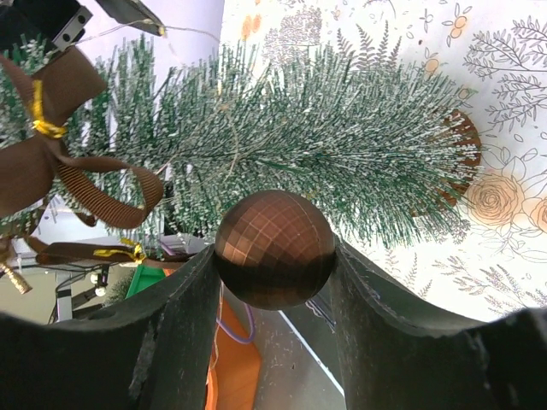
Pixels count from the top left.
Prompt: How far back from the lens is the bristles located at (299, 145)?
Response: Around 193 mm.

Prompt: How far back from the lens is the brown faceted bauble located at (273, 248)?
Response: Around 120 mm.

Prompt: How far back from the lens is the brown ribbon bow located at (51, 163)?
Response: Around 111 mm.

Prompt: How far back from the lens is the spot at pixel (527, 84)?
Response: Around 231 mm.

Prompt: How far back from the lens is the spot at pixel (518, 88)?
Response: Around 235 mm.

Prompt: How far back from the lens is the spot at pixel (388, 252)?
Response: Around 338 mm.

